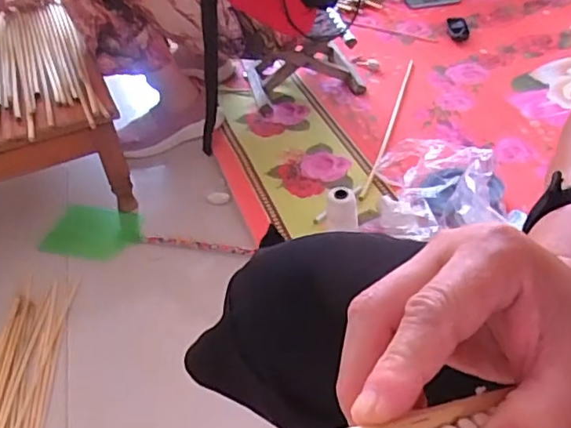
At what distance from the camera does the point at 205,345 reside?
36.3 cm

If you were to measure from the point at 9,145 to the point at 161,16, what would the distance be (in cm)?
39.5

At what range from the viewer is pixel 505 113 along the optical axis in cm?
129.8

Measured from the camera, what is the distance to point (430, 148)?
113.2 cm

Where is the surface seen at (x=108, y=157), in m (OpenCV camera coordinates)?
(-0.324, -0.103, 1.068)

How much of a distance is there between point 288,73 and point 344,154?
299 millimetres

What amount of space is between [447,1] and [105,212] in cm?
124.1

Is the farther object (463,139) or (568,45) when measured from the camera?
(568,45)

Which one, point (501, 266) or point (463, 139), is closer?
point (501, 266)

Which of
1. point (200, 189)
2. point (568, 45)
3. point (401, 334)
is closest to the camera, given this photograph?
point (401, 334)

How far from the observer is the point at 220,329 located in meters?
0.36

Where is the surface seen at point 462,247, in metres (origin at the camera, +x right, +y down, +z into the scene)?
(0.064, 0.012, 0.206)

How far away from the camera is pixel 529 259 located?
199 mm

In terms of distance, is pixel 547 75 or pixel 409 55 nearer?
pixel 547 75

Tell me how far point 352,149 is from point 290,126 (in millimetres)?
163

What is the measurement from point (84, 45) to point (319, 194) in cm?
56.1

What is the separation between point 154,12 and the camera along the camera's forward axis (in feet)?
3.75

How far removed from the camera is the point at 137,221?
3.788ft

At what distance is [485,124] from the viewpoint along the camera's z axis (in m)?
1.26

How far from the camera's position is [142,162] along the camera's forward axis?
4.254 ft

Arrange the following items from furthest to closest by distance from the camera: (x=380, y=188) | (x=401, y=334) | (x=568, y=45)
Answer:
(x=568, y=45) > (x=380, y=188) > (x=401, y=334)

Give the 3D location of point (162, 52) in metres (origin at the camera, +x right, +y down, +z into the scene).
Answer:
(-0.259, -0.341, 1.229)

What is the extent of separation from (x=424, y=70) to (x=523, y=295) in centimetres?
137.5
